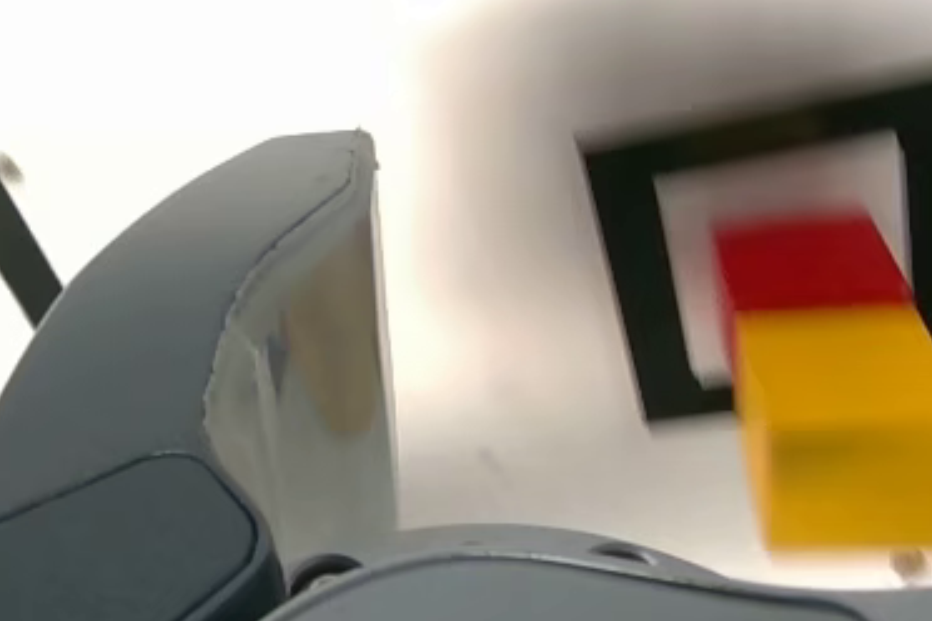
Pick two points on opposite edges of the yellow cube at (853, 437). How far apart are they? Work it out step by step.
Actual size ≈ 5.5 cm
Edges: (853, 309), (853, 547)
Size in pixels = 547 - 309 = 238 px
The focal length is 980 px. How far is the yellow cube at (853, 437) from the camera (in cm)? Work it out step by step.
Depth = focal length * actual size / size in pixels = 980 * 5.5 / 238 = 22.6 cm
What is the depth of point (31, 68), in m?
0.279
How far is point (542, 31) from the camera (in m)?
0.250
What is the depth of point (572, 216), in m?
0.277
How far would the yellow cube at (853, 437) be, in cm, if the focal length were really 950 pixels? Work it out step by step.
Depth = focal length * actual size / size in pixels = 950 * 5.5 / 238 = 22.0 cm
